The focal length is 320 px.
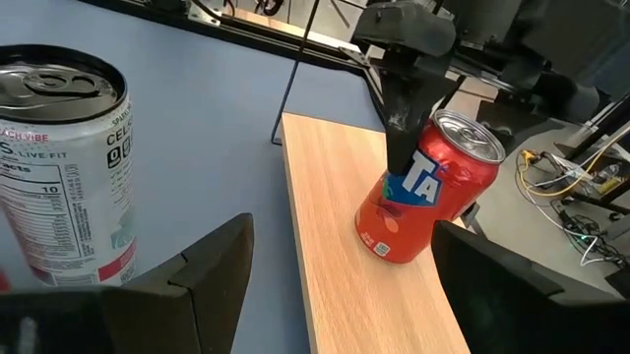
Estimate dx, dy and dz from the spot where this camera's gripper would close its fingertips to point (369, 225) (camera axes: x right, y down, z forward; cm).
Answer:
(3.2, 2.0, 15.6)

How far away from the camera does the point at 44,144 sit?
119 mm

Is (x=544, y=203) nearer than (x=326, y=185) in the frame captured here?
No

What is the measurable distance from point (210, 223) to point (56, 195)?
153 mm

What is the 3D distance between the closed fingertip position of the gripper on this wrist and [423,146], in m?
0.126

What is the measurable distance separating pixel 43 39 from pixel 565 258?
2.492 meters

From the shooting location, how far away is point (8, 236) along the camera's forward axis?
0.211 meters

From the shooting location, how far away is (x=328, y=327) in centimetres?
21.3

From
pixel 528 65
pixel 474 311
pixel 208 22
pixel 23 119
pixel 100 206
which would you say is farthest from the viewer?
pixel 208 22

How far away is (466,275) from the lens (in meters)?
0.087

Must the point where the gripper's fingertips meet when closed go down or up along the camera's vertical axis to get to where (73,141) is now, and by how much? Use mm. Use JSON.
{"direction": "up", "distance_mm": 33}

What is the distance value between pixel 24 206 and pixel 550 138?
165.08 inches

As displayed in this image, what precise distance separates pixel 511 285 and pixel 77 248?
0.639ft

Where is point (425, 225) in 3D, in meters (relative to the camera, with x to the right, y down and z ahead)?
(0.079, 0.034, 0.237)

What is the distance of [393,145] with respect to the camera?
22.3cm

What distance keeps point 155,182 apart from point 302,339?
7.59 inches

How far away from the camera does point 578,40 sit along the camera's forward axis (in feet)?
0.610

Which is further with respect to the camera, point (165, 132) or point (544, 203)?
point (544, 203)

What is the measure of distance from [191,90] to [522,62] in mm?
370

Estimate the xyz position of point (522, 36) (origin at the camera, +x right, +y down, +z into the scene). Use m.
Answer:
(0.130, -0.091, 0.202)

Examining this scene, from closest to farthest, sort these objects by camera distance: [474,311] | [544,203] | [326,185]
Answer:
[474,311] < [326,185] < [544,203]

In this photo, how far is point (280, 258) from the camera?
0.936 feet

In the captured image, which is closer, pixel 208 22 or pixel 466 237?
pixel 466 237

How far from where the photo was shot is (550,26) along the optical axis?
0.189m

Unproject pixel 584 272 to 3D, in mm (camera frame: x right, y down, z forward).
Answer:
(1587, 560, 1891)

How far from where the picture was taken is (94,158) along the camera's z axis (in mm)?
134

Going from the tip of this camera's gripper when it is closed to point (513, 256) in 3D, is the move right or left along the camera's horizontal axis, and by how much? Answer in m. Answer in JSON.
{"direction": "right", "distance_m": 0.037}
